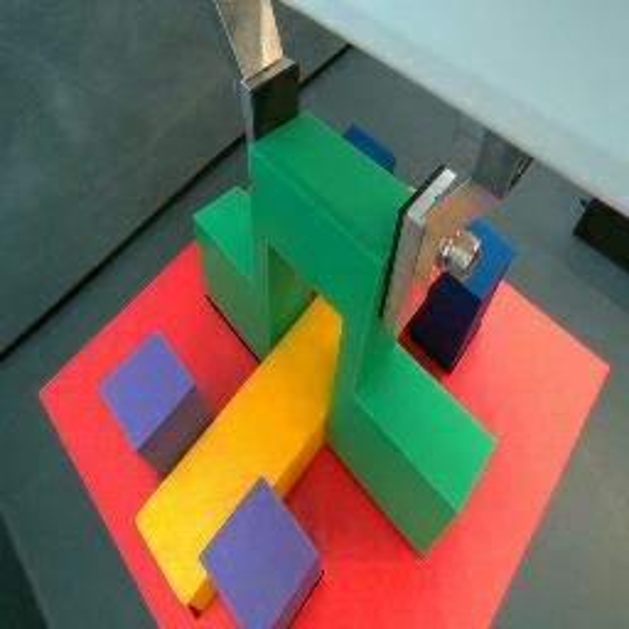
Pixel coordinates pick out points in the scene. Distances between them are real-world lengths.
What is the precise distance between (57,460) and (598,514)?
1.135 feet

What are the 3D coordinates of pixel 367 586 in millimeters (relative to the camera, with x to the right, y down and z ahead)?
(27, 92, 174)

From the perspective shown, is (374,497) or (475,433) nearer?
(475,433)

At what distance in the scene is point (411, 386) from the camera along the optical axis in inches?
6.60

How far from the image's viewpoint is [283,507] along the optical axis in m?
0.136

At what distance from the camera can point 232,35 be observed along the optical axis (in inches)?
5.24

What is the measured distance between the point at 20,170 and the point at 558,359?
1.233 feet

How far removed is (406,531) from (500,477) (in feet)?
0.184

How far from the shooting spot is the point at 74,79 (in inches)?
11.72

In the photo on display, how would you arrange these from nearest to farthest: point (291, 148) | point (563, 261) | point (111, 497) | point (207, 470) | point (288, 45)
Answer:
point (291, 148) < point (207, 470) < point (111, 497) < point (563, 261) < point (288, 45)

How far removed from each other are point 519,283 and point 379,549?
0.669 feet

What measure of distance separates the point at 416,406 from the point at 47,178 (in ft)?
0.982

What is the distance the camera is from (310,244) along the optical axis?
0.140 metres

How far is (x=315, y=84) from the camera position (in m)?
0.411

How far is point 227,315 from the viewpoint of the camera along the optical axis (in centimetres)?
22.5

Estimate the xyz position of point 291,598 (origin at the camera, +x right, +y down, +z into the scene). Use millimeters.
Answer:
(-5, 70, 127)

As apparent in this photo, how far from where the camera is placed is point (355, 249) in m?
0.124

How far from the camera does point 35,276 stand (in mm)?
295

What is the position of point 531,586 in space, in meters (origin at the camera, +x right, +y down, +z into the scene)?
(0.128, 0.115, 0.216)

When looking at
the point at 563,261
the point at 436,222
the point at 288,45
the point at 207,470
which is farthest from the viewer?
the point at 288,45

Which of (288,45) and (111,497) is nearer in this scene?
(111,497)

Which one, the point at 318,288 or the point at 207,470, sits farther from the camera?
the point at 207,470

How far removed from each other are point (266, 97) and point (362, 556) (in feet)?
0.508
